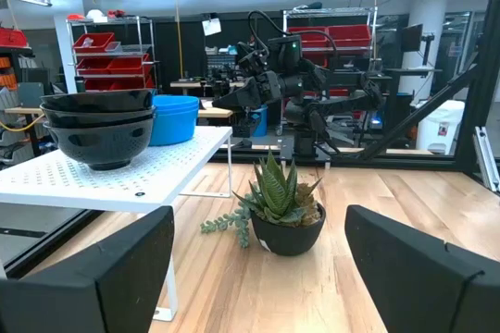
end effector to the bowl located at x=102, y=147 axial: 19.7 cm.
the small potted green plant located at x=281, y=208 distance from lens: 37.3 cm.
lateral correction for the small potted green plant located at x=281, y=208: Right.
lateral correction for the bowl located at x=102, y=147: Left.
